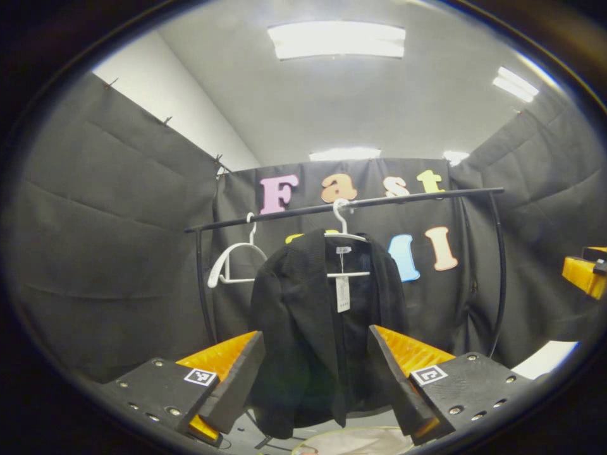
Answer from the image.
Distance of the black rail located at x=352, y=203 relative to point x=329, y=155 (centimetres)? A rough figure will do. Say it as you would aloud.
Answer: Two hundred seventy-eight centimetres.
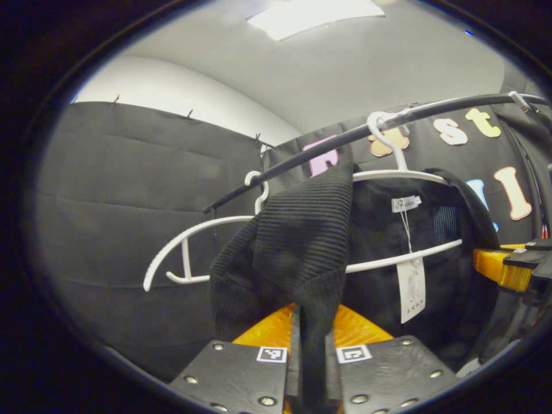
Distance of the black ribbed knit garment located at x=291, y=241 relative to point x=207, y=266 (centimetres)? A rough figure will do. Say it as you would aloud.
Answer: Ninety centimetres.
